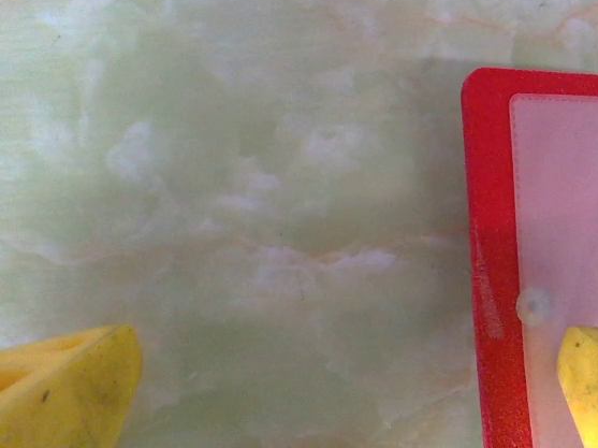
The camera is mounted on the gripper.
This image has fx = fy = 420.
What lateral and vertical jog brings the TCP onto the line toward the red cover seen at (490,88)?
A. 37 mm left; 41 mm up
B. 37 mm left; 41 mm down
C. 37 mm right; 41 mm down
D. 37 mm right; 41 mm up
D
